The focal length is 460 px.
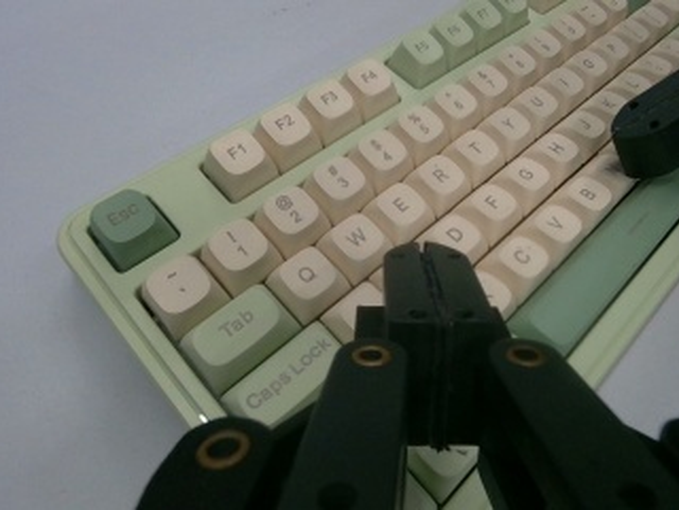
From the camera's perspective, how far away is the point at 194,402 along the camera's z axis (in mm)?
118

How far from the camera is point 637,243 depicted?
0.459ft

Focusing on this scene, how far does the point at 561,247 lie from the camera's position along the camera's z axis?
0.138m

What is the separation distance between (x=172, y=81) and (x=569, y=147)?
17.8 cm

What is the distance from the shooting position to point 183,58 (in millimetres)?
232

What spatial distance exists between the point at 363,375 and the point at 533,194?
0.110m

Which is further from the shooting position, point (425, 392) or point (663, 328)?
point (663, 328)

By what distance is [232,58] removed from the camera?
0.232 meters

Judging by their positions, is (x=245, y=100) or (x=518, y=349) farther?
(x=245, y=100)

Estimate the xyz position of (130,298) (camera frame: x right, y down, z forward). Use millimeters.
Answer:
(-57, 12, 130)

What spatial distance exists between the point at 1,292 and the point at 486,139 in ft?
0.575

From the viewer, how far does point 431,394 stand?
0.247 feet

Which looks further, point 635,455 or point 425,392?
point 425,392

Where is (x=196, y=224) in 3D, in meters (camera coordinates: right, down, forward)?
(-0.043, -0.009, 0.143)

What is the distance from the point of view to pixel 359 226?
0.459ft

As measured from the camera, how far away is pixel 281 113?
154 mm

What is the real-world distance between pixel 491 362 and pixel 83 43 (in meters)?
0.257

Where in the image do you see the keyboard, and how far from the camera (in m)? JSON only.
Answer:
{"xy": [242, 160], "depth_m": 0.145}
